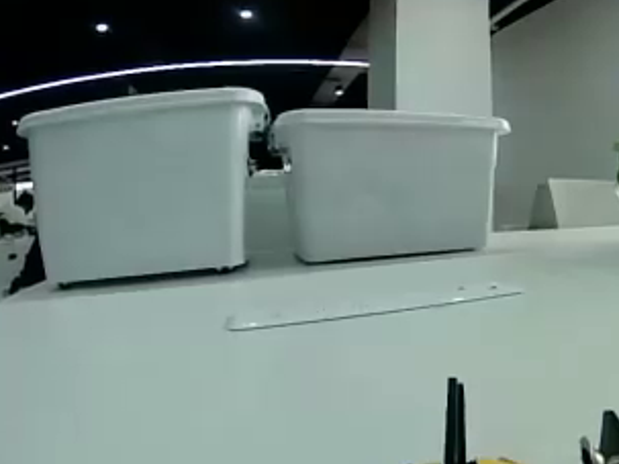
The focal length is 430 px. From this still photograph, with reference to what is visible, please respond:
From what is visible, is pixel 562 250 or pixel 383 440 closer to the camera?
pixel 383 440

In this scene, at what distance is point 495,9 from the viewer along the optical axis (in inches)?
141.43

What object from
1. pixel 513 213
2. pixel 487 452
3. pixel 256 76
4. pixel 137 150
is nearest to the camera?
pixel 487 452

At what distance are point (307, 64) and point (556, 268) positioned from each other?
506.7 centimetres

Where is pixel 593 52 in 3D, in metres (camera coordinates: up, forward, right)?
(1.480, 2.610, 2.078)

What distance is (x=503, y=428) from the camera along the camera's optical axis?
16.6 centimetres

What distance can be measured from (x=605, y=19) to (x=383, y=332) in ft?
11.276

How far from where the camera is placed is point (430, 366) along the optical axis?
0.252 meters

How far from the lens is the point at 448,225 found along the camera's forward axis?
0.724 m

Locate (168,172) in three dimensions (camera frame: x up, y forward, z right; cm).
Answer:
(9.0, 64.6, -22.6)

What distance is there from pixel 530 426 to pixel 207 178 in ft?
1.909

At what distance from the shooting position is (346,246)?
2.328ft

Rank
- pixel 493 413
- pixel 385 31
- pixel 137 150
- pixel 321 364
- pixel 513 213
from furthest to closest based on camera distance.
pixel 513 213
pixel 385 31
pixel 137 150
pixel 321 364
pixel 493 413

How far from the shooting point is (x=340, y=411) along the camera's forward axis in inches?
8.18

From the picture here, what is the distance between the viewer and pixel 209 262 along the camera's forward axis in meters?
0.683

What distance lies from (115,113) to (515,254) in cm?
70.4

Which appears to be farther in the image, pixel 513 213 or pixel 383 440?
pixel 513 213

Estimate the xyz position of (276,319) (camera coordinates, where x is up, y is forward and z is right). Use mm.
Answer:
(-80, 398, -33)

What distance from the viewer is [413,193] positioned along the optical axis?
2.304 feet

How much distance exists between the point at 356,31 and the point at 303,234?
14.587 feet

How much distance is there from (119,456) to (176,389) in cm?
8.1

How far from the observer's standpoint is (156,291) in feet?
1.891

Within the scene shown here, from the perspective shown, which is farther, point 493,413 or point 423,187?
point 423,187
